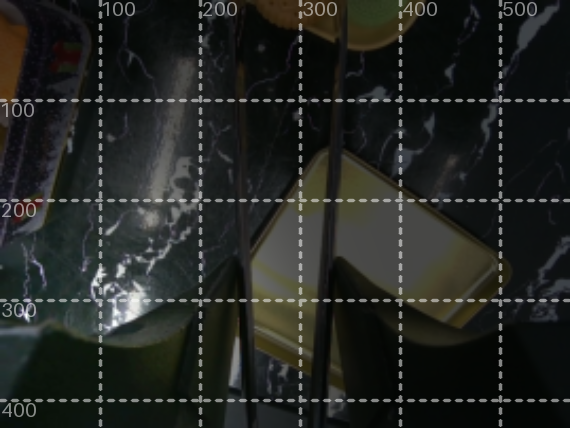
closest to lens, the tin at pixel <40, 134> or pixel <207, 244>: The tin at pixel <40, 134>.
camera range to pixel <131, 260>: 28.9cm.
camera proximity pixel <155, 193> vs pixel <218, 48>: Pixel <218, 48>.
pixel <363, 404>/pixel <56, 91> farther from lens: Pixel <56, 91>.
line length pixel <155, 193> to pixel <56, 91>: 9.0cm.
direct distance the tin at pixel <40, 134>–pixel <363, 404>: 24.6cm.
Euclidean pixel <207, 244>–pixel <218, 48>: 14.4cm.
